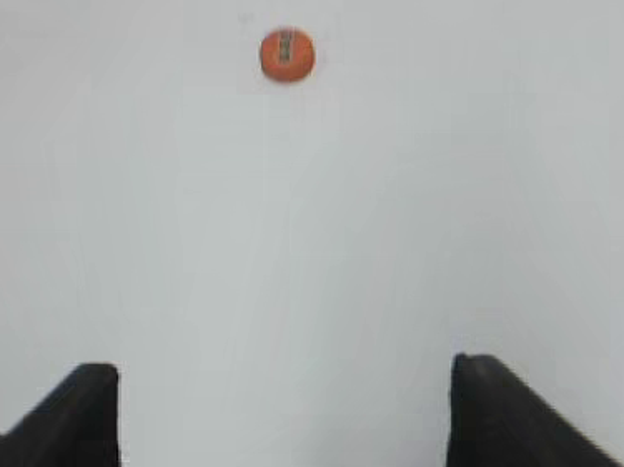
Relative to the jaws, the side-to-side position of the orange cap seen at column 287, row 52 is 0.6 cm to the right.
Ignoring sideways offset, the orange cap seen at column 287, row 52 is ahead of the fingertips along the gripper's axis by 30.2 cm.
